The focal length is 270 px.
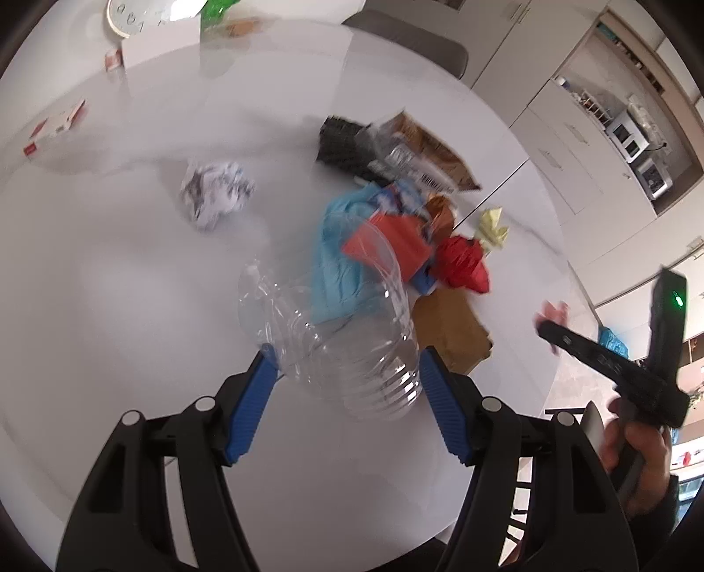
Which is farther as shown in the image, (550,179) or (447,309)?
(550,179)

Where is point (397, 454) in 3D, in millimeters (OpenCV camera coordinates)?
(43, 142, 195)

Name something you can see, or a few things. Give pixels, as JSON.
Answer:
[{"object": "white counter", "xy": [109, 272]}]

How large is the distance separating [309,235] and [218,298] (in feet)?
0.330

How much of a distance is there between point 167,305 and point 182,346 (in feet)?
0.120

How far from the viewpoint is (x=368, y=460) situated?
18.8 cm

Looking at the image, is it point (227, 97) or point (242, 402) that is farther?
point (227, 97)

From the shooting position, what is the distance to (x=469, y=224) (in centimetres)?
31.6

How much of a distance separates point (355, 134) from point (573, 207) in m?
1.995

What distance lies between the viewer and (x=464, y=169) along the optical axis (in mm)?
212

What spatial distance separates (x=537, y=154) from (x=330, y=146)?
1925 mm

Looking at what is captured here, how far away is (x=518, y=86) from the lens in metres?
1.158

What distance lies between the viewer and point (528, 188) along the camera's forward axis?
16.58 inches

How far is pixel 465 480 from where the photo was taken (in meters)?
0.196

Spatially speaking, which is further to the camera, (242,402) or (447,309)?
(447,309)

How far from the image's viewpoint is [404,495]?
18.1cm

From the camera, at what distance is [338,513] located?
0.163 meters

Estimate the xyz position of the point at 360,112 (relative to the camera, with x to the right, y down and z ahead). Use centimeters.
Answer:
(2.1, -26.4, 35.2)
